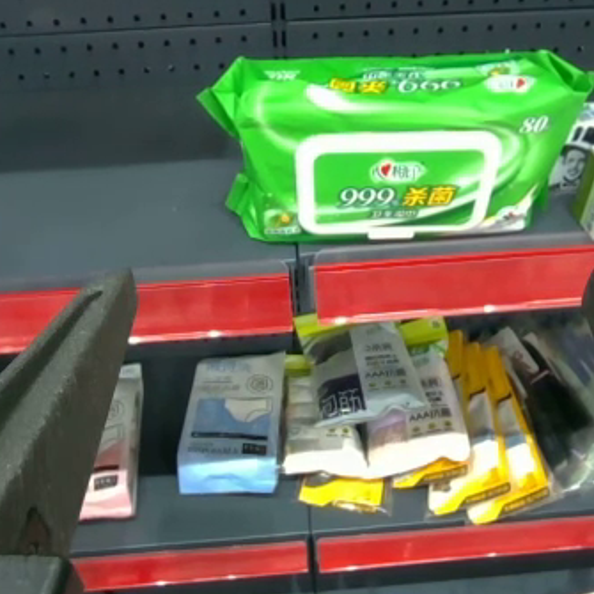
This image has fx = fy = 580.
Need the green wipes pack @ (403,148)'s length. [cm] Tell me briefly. I'd say 15.3 centimetres.
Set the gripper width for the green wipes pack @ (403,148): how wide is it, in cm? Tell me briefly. Just about 9.2 centimetres.
